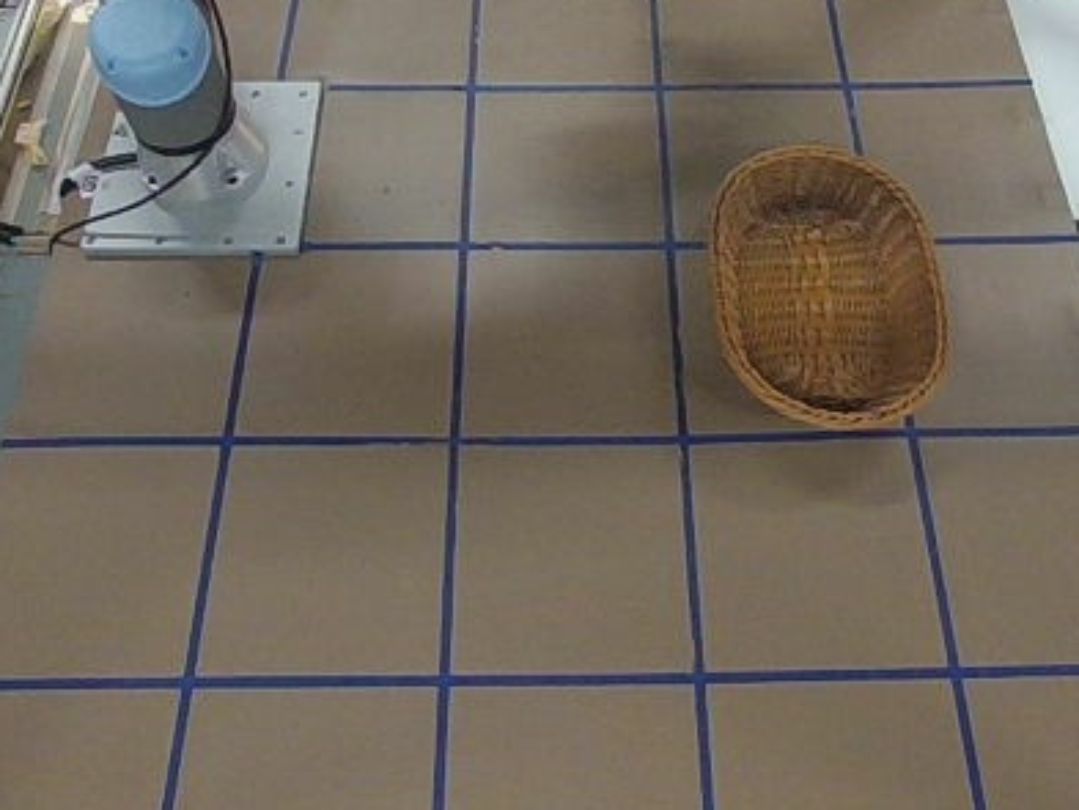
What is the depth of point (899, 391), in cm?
102.1
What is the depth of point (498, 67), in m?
1.31
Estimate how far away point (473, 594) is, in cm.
98.5
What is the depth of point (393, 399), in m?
1.09
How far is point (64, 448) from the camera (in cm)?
105.7
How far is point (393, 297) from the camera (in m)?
1.15
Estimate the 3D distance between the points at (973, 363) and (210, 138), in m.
0.87
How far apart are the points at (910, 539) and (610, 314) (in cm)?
38.8
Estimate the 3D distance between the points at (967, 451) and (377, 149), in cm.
76.3
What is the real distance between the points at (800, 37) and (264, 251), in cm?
74.2
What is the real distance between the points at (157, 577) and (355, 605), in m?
0.20
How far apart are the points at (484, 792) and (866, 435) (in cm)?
51.1
